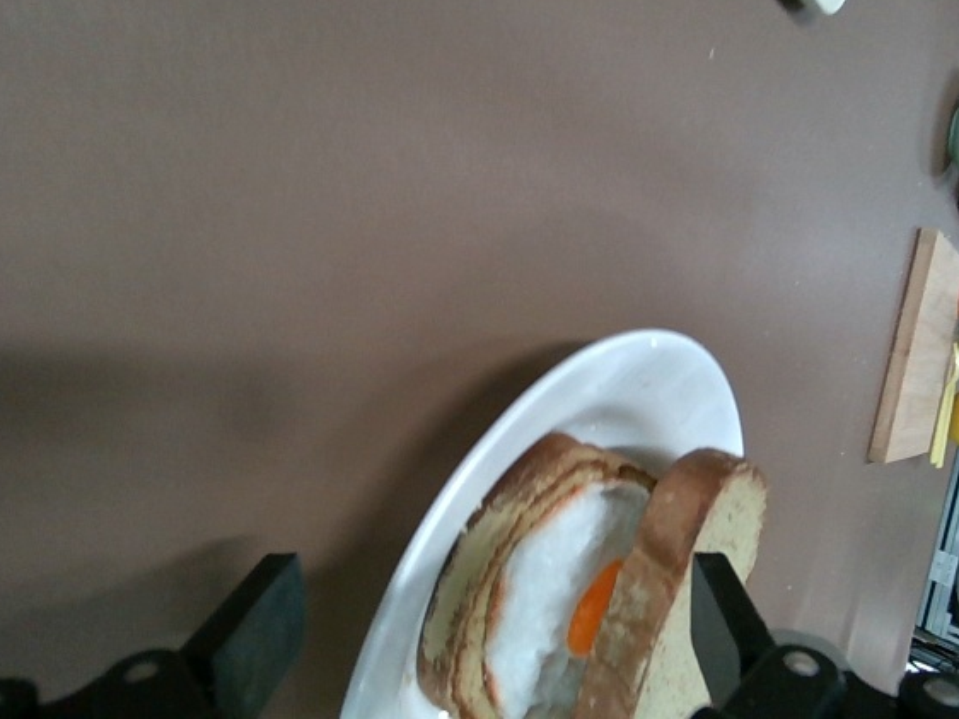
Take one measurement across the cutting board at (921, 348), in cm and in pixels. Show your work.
Physical size ≈ 23.7 cm
Endpoints: (896, 461), (947, 239)
Size in the image = √((947 − 896)² + (461 − 239)²) = 228 px
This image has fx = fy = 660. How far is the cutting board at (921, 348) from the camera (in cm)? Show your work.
Distance = focal length × physical size ÷ size in the image = 660 × 23.7 ÷ 228 = 68.6 cm
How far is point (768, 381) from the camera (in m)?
0.413
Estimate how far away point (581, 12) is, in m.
0.224
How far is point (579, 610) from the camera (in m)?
0.217
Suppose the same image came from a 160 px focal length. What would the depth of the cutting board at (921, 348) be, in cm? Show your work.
Distance = focal length × physical size ÷ size in the image = 160 × 23.7 ÷ 228 = 16.6 cm
